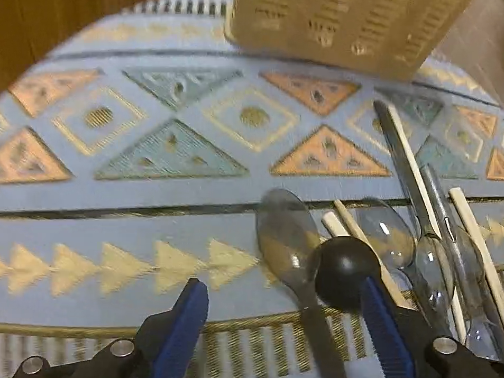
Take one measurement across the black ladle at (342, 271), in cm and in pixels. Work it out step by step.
Actual size: about 3.8 cm
Endpoints: (324, 302), (362, 241)
Size in pixels = sqrt((362 - 324)^2 + (302 - 241)^2) = 72 px
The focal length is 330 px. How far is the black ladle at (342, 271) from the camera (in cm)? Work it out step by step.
Distance = focal length * actual size / size in pixels = 330 * 3.8 / 72 = 17.4 cm
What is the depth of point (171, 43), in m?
0.22
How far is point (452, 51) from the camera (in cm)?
75.7
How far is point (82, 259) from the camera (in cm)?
13.7
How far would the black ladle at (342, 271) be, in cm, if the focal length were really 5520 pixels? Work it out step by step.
Distance = focal length * actual size / size in pixels = 5520 * 3.8 / 72 = 291.3 cm
